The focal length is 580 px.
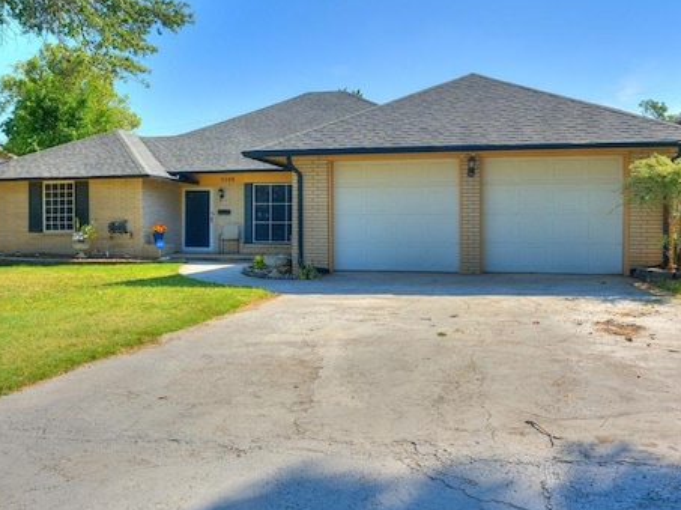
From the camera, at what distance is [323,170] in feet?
42.5

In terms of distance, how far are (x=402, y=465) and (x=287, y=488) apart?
66cm

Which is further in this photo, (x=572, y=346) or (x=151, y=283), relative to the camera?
(x=151, y=283)

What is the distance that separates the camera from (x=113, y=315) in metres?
8.06

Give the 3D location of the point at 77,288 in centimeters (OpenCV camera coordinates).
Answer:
(-513, 64, 1134)

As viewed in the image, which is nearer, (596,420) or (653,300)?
(596,420)

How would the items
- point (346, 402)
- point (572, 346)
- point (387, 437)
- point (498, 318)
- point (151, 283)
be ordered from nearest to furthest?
point (387, 437) → point (346, 402) → point (572, 346) → point (498, 318) → point (151, 283)

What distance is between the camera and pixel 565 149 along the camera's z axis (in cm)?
1124

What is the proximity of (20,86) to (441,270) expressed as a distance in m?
31.7

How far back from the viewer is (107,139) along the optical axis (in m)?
20.2

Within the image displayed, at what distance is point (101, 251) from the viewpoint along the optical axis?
17.9 metres

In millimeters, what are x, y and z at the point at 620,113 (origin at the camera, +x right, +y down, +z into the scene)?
(5923, -2994, 12118)

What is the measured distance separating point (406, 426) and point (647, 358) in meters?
2.88

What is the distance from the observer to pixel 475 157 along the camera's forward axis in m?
12.2

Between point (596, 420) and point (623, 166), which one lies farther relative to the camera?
point (623, 166)

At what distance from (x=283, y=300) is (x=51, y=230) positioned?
12.2 metres

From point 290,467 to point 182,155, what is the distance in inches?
681

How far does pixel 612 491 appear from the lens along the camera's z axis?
286cm

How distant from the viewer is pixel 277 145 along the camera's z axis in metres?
12.8

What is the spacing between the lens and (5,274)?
46.1 feet

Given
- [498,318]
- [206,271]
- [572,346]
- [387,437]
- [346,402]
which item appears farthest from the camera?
[206,271]

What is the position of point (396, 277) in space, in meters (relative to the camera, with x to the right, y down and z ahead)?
(1.16, 0.47, 12.03)

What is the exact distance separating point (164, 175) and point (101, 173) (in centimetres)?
185
